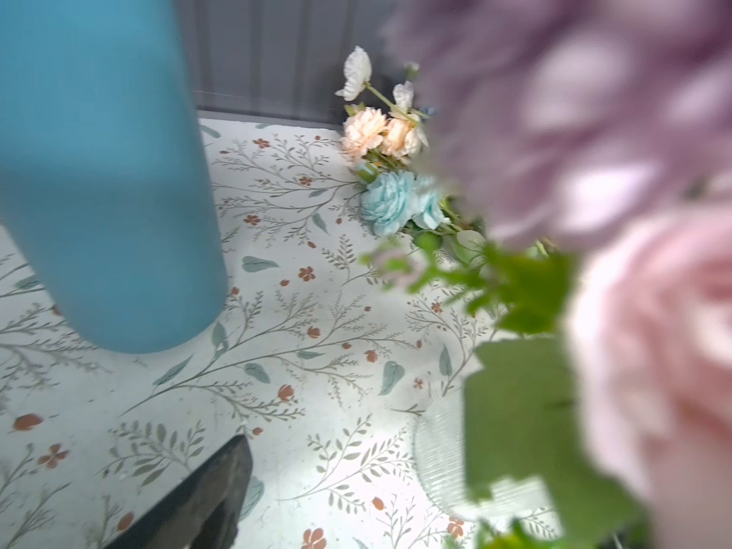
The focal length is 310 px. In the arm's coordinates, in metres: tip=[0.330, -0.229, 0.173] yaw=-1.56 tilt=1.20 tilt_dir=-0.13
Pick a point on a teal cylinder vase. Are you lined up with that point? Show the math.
Teal cylinder vase: at (82, 147)
Spot straight below the gripper: (320, 510)
Gap right in the picture: about -0.125 m
Gap up in the picture: about 0.085 m
Picture right, in the arm's axes = (cos(yaw), sin(yaw)) = (cos(-1.56), sin(-1.56)) = (0.011, -1.000)
Picture up, in the arm's axes = (-sin(yaw), cos(yaw)) = (1.000, 0.011)
Move = gap right * picture right + gap up * picture up = -0.125 * (0.011, -1.000) + 0.085 * (1.000, 0.011) = (0.084, 0.126) m
Target = tip + move = (0.330, -0.229) + (0.084, 0.126) = (0.414, -0.103) m
Distance to move = sqrt(0.084^2 + 0.126^2) = 0.151 m
Lined up (within 0.02 m)? 0.151 >= 0.02, so no
